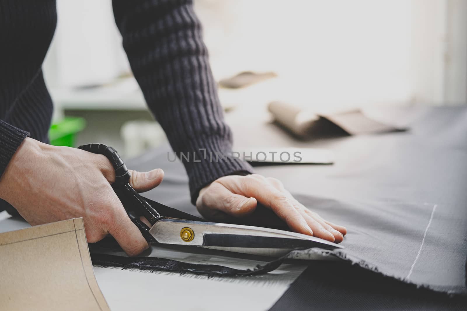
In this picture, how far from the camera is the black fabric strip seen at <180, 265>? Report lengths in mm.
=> From where the picture was taken, the black fabric strip seen at <180, 265> is about 627 mm away.
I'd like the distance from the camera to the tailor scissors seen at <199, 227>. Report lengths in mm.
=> In camera coordinates, the tailor scissors seen at <199, 227> has a depth of 631 mm.
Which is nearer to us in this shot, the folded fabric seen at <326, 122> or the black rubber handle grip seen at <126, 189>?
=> Of the two, the folded fabric seen at <326, 122> and the black rubber handle grip seen at <126, 189>, the one nearest the camera is the black rubber handle grip.
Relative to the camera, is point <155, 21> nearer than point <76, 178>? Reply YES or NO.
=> NO.
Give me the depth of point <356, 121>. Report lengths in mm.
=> From the lens, point <356, 121> is about 1156 mm away.
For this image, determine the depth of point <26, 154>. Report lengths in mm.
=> The depth of point <26, 154> is 644 mm.
